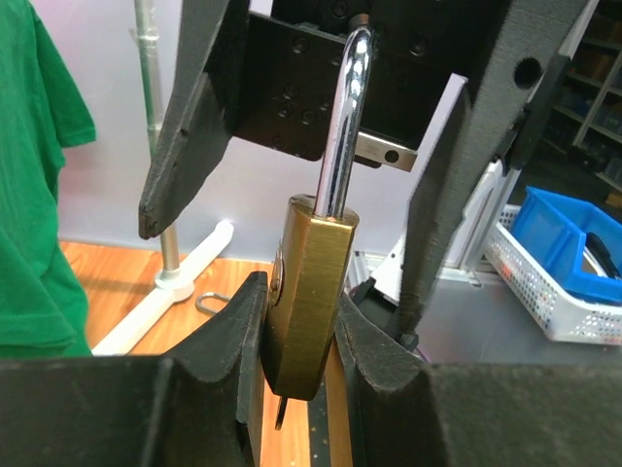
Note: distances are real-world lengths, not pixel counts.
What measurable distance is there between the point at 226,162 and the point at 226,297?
9.16 inches

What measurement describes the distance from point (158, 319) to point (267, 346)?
0.53 m

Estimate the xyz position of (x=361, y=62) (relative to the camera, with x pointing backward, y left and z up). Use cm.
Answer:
(-9.8, -1.2, 4.0)

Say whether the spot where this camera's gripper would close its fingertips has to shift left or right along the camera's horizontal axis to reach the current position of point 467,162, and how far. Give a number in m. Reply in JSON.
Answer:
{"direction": "right", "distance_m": 0.046}

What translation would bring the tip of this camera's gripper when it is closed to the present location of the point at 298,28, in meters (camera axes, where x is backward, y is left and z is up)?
(-0.001, 0.001, 0.093)

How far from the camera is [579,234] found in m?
0.69

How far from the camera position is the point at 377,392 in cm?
5.6

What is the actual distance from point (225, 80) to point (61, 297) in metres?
0.44

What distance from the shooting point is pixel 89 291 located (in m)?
0.61

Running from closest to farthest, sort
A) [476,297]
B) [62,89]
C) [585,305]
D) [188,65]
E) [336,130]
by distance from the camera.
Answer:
1. [336,130]
2. [188,65]
3. [62,89]
4. [585,305]
5. [476,297]

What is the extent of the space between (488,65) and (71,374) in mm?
125

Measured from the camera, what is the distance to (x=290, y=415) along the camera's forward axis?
0.50 m

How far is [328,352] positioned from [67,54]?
2.305 ft

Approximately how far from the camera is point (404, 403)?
44 mm

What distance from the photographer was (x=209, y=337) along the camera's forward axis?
0.09m

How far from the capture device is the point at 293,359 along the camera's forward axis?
4.06 inches

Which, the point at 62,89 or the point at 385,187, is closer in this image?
the point at 62,89

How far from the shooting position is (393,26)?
14.5 cm

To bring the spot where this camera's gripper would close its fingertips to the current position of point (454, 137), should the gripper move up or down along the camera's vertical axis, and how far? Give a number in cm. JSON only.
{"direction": "up", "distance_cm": 4.8}

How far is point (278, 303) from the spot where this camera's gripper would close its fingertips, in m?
0.04

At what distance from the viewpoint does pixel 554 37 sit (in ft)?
0.39

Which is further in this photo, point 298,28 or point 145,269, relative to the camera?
point 145,269

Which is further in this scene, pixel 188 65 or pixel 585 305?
pixel 585 305

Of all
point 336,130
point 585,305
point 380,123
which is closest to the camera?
point 336,130

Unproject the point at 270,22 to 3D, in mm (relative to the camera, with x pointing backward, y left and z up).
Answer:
(-150, 14, 75)

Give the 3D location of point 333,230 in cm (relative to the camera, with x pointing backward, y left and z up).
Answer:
(-9.8, -0.5, 0.1)

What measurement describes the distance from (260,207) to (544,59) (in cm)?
67.0
